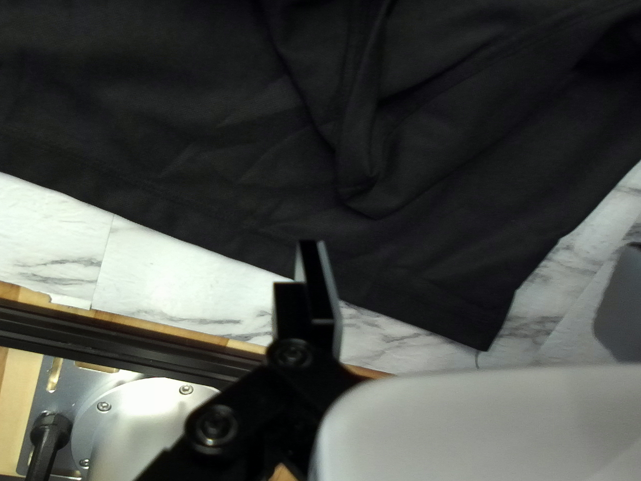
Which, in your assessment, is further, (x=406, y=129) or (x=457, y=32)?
(x=406, y=129)

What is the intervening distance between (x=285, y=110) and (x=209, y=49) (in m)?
0.05

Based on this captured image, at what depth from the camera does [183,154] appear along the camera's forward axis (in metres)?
0.27

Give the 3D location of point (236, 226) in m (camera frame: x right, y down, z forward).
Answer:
(-0.048, -0.008, 0.290)

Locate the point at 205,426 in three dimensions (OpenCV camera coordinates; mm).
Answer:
(-21, 34, 92)

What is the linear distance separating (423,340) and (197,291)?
16.0cm

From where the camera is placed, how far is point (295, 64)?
254mm

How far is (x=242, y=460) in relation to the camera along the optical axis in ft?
0.30

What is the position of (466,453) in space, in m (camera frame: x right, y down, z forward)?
(0.019, 0.028, 0.071)

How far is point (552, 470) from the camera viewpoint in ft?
0.23

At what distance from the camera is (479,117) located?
0.927ft

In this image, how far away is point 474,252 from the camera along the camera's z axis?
1.095 feet

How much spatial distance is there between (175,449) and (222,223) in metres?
0.20

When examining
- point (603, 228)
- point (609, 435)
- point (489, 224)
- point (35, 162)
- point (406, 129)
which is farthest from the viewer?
point (603, 228)

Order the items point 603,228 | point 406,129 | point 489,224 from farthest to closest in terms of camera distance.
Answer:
point 603,228 → point 489,224 → point 406,129

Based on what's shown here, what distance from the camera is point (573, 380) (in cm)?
8.4

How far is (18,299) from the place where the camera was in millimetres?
290

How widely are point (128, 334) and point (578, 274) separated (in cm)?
29.6

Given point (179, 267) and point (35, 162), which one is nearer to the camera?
point (35, 162)

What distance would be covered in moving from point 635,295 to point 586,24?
0.15m

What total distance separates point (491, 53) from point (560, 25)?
0.03 meters

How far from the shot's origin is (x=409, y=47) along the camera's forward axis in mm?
258

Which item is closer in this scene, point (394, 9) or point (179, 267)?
point (394, 9)
